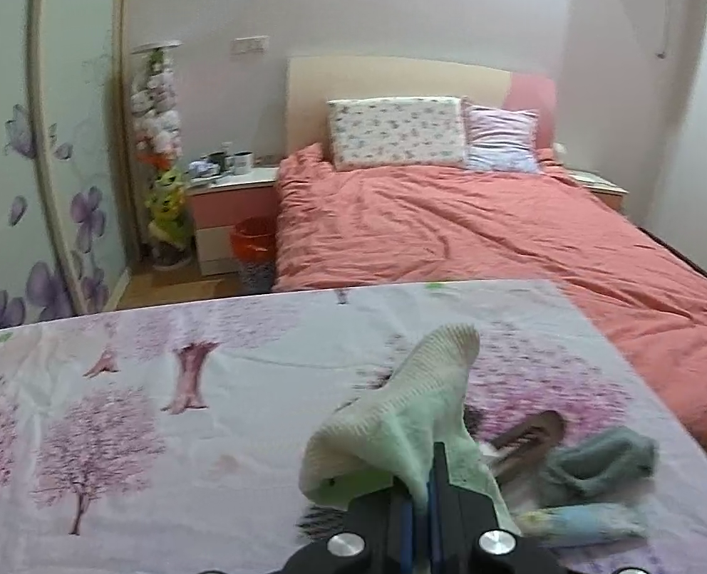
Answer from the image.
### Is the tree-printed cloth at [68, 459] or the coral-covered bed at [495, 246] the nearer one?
the tree-printed cloth

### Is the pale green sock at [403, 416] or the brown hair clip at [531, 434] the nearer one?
the pale green sock

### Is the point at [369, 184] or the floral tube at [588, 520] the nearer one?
the floral tube at [588, 520]

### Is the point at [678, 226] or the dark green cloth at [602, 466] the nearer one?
the dark green cloth at [602, 466]

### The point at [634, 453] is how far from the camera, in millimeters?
244 millimeters

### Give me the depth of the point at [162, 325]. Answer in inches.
17.4 inches

